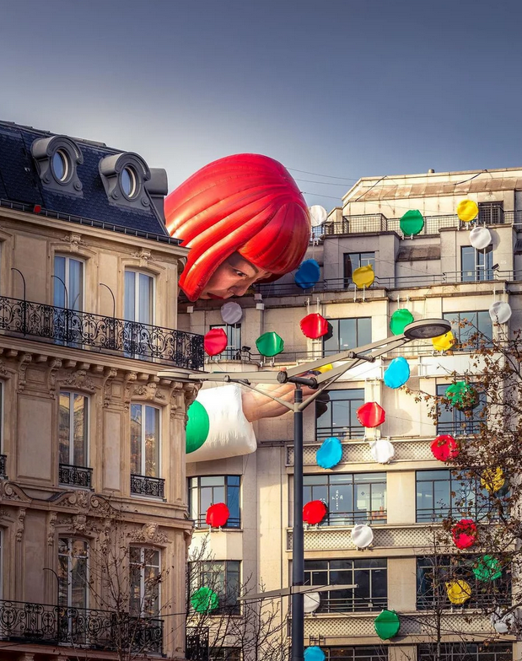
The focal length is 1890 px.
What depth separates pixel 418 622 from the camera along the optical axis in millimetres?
75312

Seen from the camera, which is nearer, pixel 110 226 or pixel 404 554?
pixel 110 226

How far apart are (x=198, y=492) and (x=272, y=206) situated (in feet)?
41.1

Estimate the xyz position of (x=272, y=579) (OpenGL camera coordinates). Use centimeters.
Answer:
(48, -1020, -7725)

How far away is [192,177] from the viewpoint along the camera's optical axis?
75125mm

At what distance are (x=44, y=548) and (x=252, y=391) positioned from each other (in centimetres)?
3046

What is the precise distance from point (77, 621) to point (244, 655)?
627 inches

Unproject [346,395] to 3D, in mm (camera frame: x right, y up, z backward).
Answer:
(3576, -2744, -79250)

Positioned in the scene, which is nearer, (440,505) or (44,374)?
(44,374)

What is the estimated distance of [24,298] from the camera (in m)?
46.8

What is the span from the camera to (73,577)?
1825 inches

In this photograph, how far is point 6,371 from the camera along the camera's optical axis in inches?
1797

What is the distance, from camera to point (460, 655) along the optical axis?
6794cm

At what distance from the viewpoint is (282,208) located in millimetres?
74562

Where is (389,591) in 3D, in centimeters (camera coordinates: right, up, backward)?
(517, -1053, -7619)

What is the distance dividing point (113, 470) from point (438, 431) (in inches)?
1254

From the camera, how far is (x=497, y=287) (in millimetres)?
78875

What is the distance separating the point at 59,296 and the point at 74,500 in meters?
5.33

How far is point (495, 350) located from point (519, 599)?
18.8 feet

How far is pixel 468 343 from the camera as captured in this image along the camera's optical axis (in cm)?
4441
